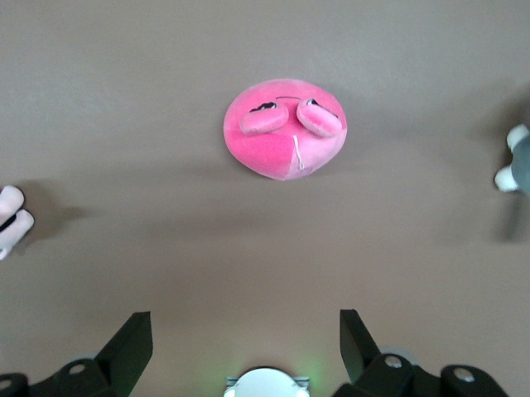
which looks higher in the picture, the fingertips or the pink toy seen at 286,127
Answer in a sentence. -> In the picture, the pink toy seen at 286,127 appears higher than the fingertips.
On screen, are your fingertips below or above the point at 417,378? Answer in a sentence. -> In the camera image, the fingertips are above the point at 417,378.
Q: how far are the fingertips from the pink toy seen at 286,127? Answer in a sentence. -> The pink toy seen at 286,127 is located 30.1 cm from the end effector's fingertips.
